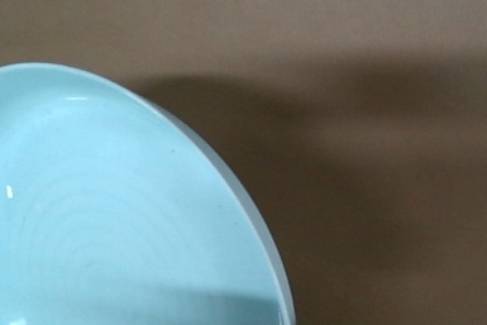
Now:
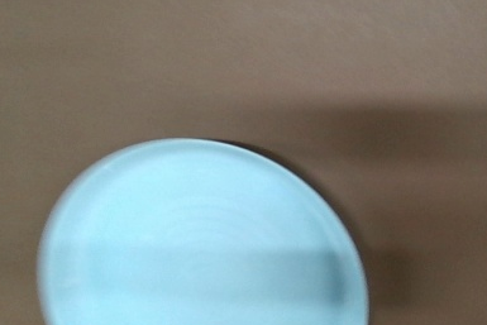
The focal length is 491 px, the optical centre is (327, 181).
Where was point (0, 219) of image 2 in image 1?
hidden
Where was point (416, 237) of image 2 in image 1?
[434, 212]
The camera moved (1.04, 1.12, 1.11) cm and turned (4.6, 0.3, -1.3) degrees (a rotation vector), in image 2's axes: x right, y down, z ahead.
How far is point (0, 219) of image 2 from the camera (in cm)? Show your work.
In image 1: hidden, so can't triangulate
Estimated depth ~ 29.3 cm
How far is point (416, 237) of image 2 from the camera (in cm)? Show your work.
In image 1: (434, 212)
Lens distortion: small
Without the rotation = (434, 212) rotated by (-4.6, -0.3, 1.3) degrees = (431, 254)
Disparity in y = 254 - 237 = 17 px
Pixels from centre = 254 - 181 = 73 px
Depth = (focal length * move down - pixels from centre * move ahead) / disparity = (491 * 1.12 - 73 * 1.11) / 17 = (549.92 - 81.03) / 17 = 468.89 / 17 = 27.6 cm
